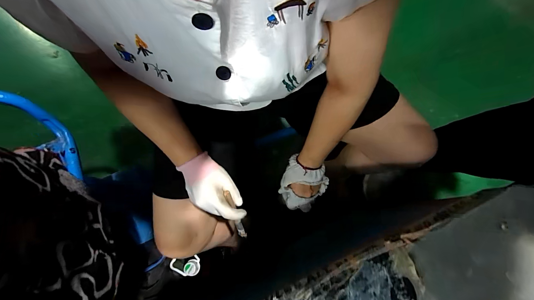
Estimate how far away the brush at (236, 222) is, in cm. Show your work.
Opposite edges: (225, 190), (244, 237)
Physical size across the line of sight ≈ 9.5 cm
Apparent size = √((244 − 225)² + (237 − 190)²) = 51 px
Focal length ≈ 230 px
Depth = focal length × physical size ÷ apparent size = 230 × 9.5 ÷ 51 = 42.8 cm
